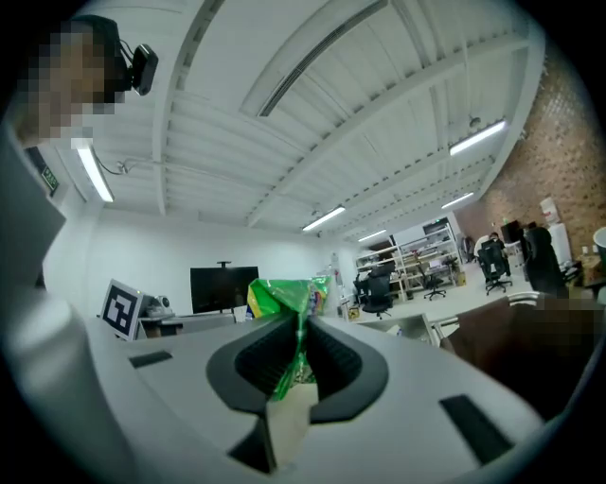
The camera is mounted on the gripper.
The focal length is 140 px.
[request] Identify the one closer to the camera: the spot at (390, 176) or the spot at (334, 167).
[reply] The spot at (334, 167).
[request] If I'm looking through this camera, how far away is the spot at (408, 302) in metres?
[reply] 3.17 meters.
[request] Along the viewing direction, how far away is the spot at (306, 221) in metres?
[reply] 3.65 meters.
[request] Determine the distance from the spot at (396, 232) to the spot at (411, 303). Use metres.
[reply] 2.21 meters.
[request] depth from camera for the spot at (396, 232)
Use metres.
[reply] 4.08 meters.
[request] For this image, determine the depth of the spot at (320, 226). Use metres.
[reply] 4.13 meters.
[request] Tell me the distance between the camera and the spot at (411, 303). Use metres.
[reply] 2.95 meters.
